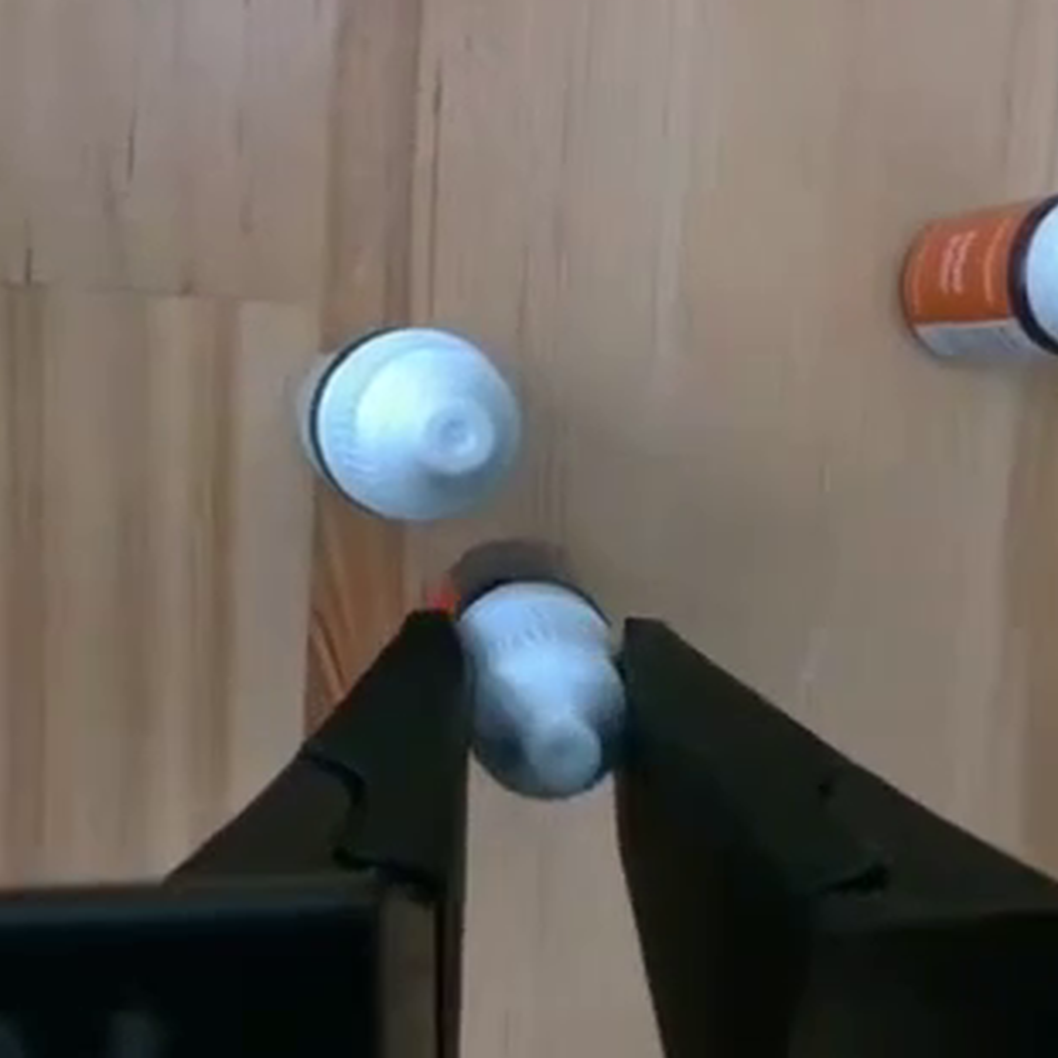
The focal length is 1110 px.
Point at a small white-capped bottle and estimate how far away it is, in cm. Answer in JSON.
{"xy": [411, 414], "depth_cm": 9.3}
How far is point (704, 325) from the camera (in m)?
0.14
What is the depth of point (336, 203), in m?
0.13
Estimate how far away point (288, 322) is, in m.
0.13
